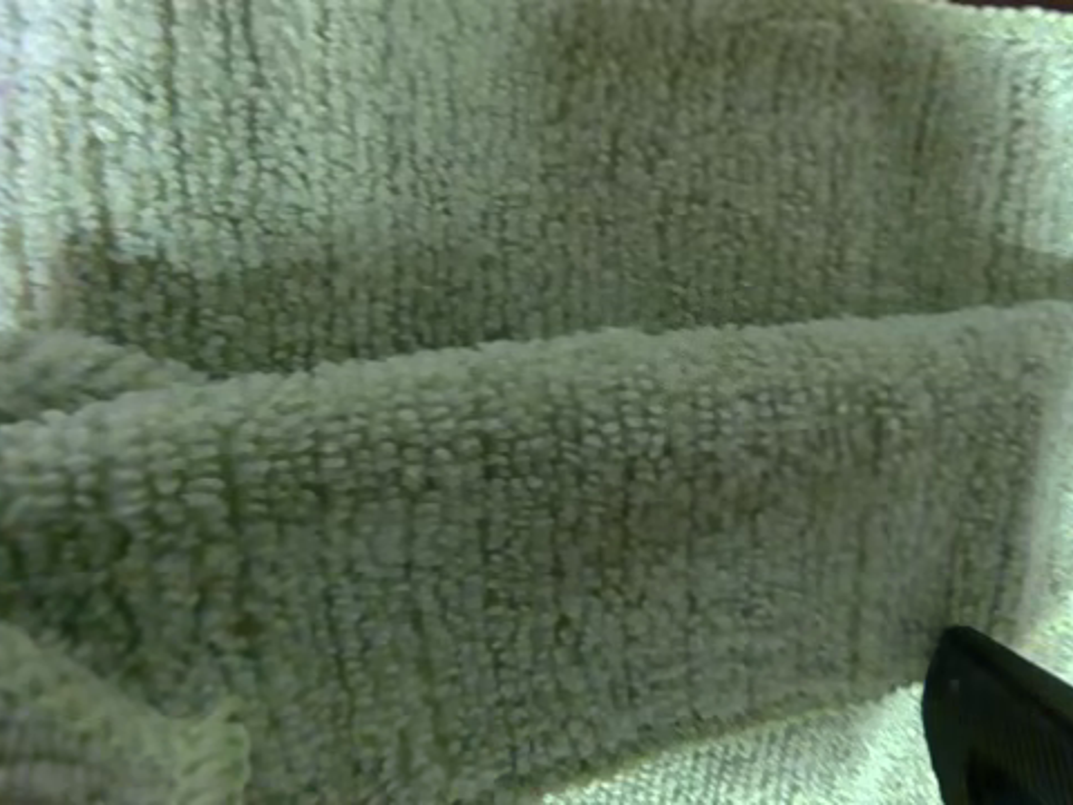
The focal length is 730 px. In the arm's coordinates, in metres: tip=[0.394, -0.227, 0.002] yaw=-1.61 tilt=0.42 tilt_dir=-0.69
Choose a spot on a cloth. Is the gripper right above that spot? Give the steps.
Cloth: pixel (584, 356)
Going straight down, the gripper lands at: (599, 660)
Gap right in the image ≈ -0.006 m
Gap up in the image ≈ 0.041 m
Image right, in the arm's axes = (cos(yaw), sin(yaw)) = (cos(-1.61), sin(-1.61)) = (-0.039, -0.999)
Image up, in the arm's axes = (-sin(yaw), cos(yaw)) = (0.999, -0.039)
Move = gap right × image right + gap up × image up = -0.006 × (-0.039, -0.999) + 0.041 × (0.999, -0.039) = (0.041, 0.004) m
New position = tip + move = (0.394, -0.227) + (0.041, 0.004) = (0.435, -0.223) m
Distance to move = √(0.041² + 0.004²) = 0.041 m
Lined up (within 0.02 m)? 0.041 ≥ 0.02, so no
